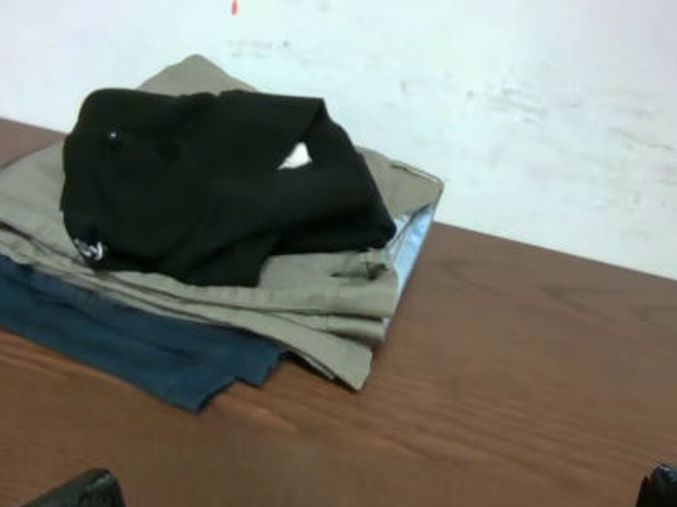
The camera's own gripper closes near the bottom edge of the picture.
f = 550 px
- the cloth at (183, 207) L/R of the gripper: left
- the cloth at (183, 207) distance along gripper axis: 0.25 meters
